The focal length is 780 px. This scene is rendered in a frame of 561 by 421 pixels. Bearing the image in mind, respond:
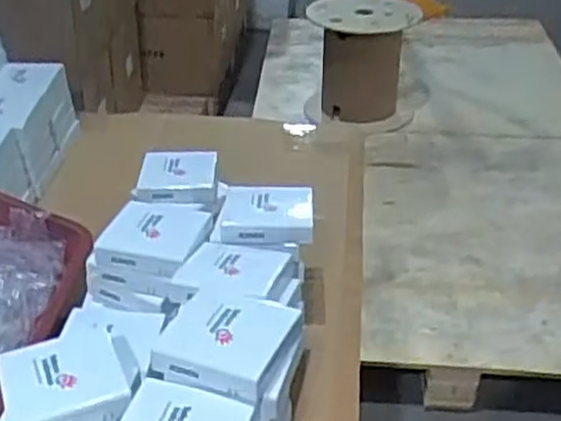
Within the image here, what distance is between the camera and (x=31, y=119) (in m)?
0.836

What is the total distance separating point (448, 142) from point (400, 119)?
15.4 centimetres

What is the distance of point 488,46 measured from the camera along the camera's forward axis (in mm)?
2604

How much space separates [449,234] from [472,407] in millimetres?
488

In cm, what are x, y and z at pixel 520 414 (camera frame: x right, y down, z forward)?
(48.4, 41.2, 159.8)

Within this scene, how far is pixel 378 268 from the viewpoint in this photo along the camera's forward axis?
180.5 cm

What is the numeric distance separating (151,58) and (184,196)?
46.30 inches

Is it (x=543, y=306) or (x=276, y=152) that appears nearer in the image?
(x=276, y=152)

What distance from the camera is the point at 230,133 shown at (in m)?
1.057

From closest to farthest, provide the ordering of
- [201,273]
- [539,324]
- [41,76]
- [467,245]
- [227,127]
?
[201,273], [41,76], [227,127], [539,324], [467,245]

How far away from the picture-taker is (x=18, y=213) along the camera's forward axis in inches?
29.65

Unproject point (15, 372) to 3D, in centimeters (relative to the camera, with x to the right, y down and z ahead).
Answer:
(-19.0, 11.6, 54.9)

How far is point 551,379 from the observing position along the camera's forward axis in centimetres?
159.6

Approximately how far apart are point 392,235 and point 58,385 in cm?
144.0

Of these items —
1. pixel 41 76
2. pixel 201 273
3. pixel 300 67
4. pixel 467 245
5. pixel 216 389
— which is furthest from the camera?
pixel 300 67

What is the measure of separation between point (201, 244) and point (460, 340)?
1076mm

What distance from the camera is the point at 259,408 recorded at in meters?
0.533

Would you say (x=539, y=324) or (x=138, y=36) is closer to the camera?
(x=539, y=324)

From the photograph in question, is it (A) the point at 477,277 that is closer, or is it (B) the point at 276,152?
(B) the point at 276,152

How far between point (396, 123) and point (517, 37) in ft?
2.302

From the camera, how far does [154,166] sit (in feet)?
2.734

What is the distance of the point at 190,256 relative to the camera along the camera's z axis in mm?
672

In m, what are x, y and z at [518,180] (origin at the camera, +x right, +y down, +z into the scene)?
(0.645, -0.082, 2.143)
